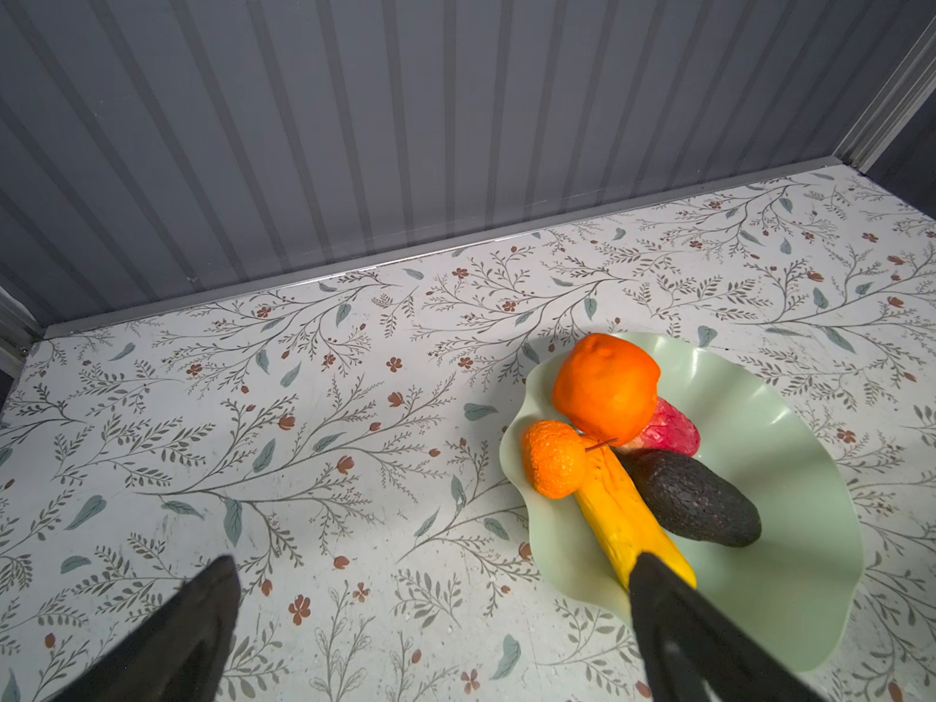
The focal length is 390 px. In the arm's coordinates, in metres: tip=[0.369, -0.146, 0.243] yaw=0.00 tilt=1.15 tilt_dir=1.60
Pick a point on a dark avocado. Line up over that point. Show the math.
Dark avocado: at (699, 508)
Going straight down, the gripper lands at: (449, 654)
Gap right in the image ≈ 0.177 m
Gap up in the image ≈ 0.072 m
Image right, in the arm's axes = (cos(yaw), sin(yaw)) = (cos(0.00), sin(0.00)) = (1.000, 0.000)
Image up, in the arm's axes = (-sin(yaw), cos(yaw)) = (0.000, 1.000)
Move = gap right * image right + gap up * image up = 0.177 * (1.000, 0.000) + 0.072 * (0.000, 1.000) = (0.177, 0.072) m
Target = tip + move = (0.369, -0.146) + (0.177, 0.072) = (0.546, -0.074) m
Length of the move = sqrt(0.177^2 + 0.072^2) = 0.191 m
Lined up before the move (within 0.02 m)? 0.191 >= 0.02, so no
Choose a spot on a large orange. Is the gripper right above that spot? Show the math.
Large orange: at (605, 391)
Going straight down, the gripper lands at: (449, 654)
Gap right in the image ≈ 0.115 m
Gap up in the image ≈ 0.132 m
Image right, in the arm's axes = (cos(yaw), sin(yaw)) = (cos(0.00), sin(0.00)) = (1.000, 0.000)
Image up, in the arm's axes = (-sin(yaw), cos(yaw)) = (0.000, 1.000)
Move = gap right * image right + gap up * image up = 0.115 * (1.000, 0.000) + 0.132 * (0.000, 1.000) = (0.115, 0.132) m
Target = tip + move = (0.369, -0.146) + (0.115, 0.132) = (0.484, -0.014) m
Length of the move = sqrt(0.115^2 + 0.132^2) = 0.175 m
Lined up (within 0.02 m)? 0.175 >= 0.02, so no
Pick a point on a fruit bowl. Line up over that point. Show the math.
Fruit bowl: at (781, 586)
Going straight down, the gripper lands at: (449, 654)
Gap right in the image ≈ 0.217 m
Gap up in the image ≈ 0.028 m
Image right, in the arm's axes = (cos(yaw), sin(yaw)) = (cos(0.00), sin(0.00)) = (1.000, 0.000)
Image up, in the arm's axes = (-sin(yaw), cos(yaw)) = (0.000, 1.000)
Move = gap right * image right + gap up * image up = 0.217 * (1.000, 0.000) + 0.028 * (0.000, 1.000) = (0.217, 0.028) m
Target = tip + move = (0.369, -0.146) + (0.217, 0.028) = (0.586, -0.118) m
Length of the move = sqrt(0.217^2 + 0.028^2) = 0.219 m
Lined up before the move (within 0.02 m)? 0.219 >= 0.02, so no
